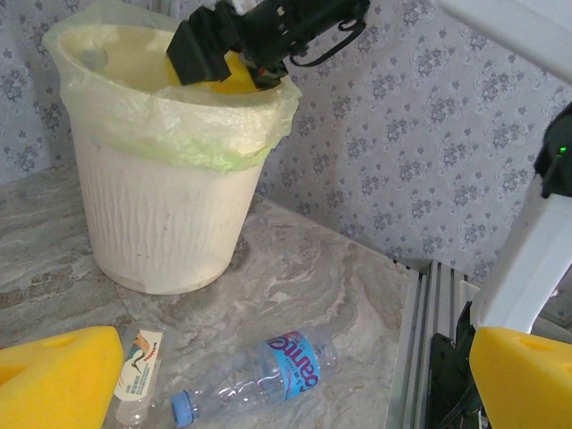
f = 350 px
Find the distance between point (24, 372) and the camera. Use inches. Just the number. 2.6
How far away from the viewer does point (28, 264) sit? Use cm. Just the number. 48.2
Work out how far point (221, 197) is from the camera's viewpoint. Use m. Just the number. 0.417
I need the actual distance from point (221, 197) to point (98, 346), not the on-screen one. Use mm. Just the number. 340
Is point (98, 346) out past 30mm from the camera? Yes.
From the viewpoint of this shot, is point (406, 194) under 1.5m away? Yes.
